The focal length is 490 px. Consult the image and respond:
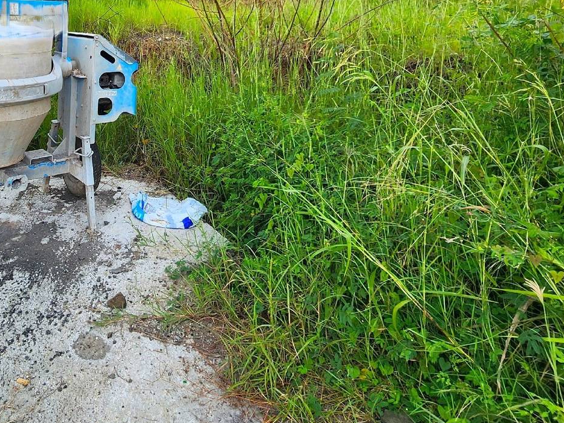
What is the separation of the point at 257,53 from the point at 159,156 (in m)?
1.09

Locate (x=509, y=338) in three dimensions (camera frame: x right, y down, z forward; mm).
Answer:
(778, 433, 1644)

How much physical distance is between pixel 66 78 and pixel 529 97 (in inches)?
91.4

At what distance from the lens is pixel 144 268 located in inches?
100

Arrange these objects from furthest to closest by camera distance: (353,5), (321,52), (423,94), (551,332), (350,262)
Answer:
(353,5) > (321,52) > (423,94) > (350,262) > (551,332)

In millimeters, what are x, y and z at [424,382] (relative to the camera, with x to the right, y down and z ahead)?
(543, 652, 1839)

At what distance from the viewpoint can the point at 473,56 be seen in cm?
304

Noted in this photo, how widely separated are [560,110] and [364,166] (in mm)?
931

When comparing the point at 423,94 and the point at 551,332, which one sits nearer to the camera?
the point at 551,332

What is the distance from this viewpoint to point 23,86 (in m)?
2.16

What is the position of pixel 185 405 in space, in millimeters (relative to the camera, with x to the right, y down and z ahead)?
(-373, 753, 1887)

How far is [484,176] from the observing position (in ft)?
6.71

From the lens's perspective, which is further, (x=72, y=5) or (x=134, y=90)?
(x=72, y=5)

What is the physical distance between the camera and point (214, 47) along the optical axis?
3.99m

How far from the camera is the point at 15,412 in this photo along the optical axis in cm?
182

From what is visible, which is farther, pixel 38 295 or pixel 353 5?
pixel 353 5

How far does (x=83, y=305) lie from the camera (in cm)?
229

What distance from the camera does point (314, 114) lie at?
302 centimetres

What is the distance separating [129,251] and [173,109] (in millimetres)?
1213

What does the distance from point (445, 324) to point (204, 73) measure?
9.01 feet

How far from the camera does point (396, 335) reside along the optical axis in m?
1.84

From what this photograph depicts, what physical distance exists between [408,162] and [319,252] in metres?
0.60

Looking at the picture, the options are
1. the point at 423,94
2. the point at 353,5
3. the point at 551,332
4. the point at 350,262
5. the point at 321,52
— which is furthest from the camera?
the point at 353,5
